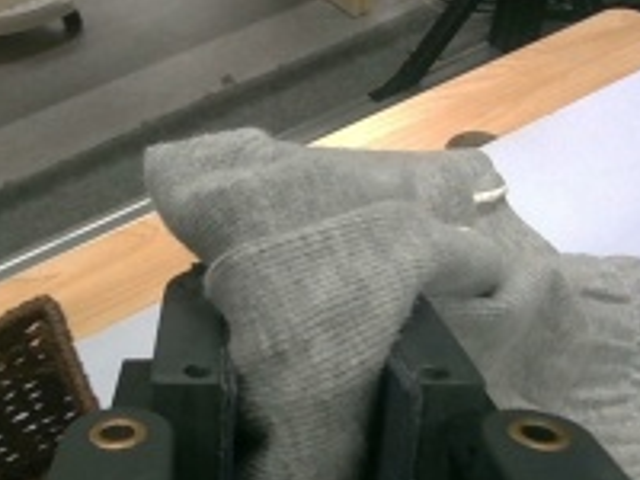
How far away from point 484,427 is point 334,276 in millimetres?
26

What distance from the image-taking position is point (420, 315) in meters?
0.10

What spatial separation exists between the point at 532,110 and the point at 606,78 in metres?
0.08

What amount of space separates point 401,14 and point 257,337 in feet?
6.03

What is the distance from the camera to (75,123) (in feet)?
5.23

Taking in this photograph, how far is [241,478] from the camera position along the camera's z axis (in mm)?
86

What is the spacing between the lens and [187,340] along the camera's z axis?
0.282 feet

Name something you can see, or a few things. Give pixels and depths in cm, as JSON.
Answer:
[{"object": "bunched grey cloth", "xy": [318, 292], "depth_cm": 8.8}]

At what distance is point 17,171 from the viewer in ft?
4.87

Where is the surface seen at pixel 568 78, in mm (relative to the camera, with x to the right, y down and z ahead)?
(208, -137, 633)

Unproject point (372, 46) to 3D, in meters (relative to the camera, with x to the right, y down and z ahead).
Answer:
(0.120, -0.469, 1.753)

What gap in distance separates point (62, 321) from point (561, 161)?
0.39m

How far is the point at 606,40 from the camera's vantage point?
2.205 ft

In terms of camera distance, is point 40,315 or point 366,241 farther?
point 40,315

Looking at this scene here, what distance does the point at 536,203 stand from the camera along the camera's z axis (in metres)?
0.51

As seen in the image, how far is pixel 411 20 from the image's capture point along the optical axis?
5.907 feet

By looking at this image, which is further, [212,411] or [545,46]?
[545,46]

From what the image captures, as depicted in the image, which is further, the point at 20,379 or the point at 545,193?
the point at 545,193
